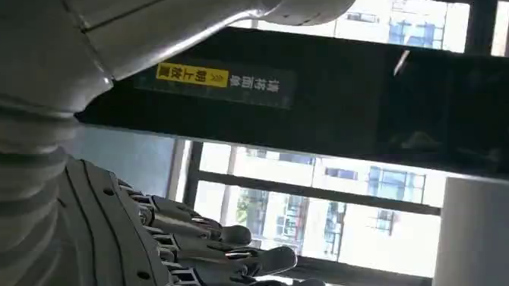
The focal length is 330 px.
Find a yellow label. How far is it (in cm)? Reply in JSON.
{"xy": [175, 72], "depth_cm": 42.1}
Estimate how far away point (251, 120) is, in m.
0.405
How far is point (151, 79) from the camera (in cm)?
42.4
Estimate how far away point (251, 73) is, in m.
0.411
